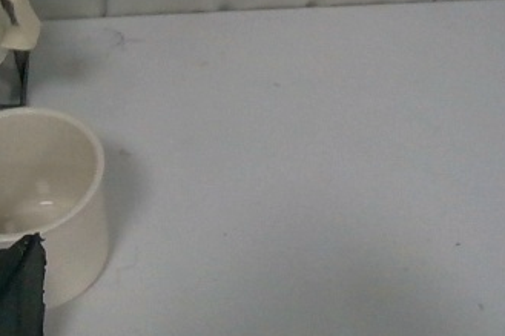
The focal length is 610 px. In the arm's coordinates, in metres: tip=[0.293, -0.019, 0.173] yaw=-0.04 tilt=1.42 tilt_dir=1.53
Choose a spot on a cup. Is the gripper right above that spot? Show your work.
Cup: at (22, 194)
Going straight down, the gripper lands: below the image
Gap right in the image ≈ -0.133 m
Gap up in the image ≈ 0.217 m
Image right, in the arm's axes = (cos(yaw), sin(yaw)) = (cos(-0.04), sin(-0.04)) = (0.999, -0.040)
Image up, in the arm's axes = (-sin(yaw), cos(yaw)) = (0.040, 0.999)
Move = gap right × image right + gap up × image up = -0.133 × (0.999, -0.040) + 0.217 × (0.040, 0.999) = (-0.124, 0.222) m
Goal = tip + move = (0.293, -0.019) + (-0.124, 0.222) = (0.169, 0.203) m
Length of the move = √((-0.124)² + 0.222²) = 0.254 m
Lined up (within 0.02 m)? 0.254 ≥ 0.02, so no
